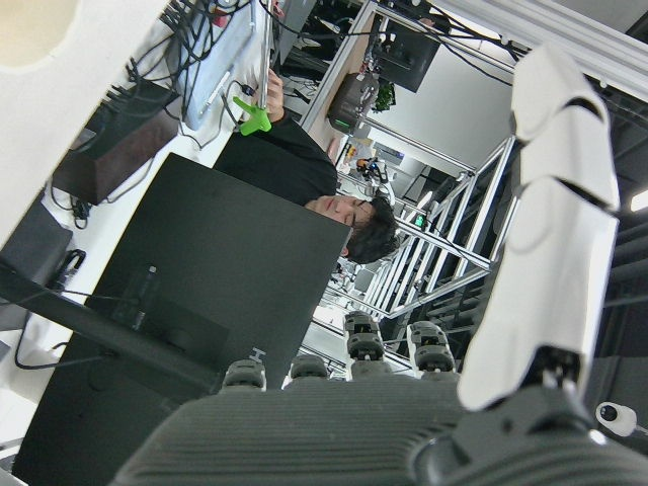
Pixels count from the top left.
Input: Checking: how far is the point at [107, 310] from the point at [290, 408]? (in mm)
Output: 667 mm.
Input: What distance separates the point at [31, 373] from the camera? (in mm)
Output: 780 mm.
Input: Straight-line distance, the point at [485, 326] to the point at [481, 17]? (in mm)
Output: 651 mm.
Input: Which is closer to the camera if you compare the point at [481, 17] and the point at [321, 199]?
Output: The point at [481, 17].
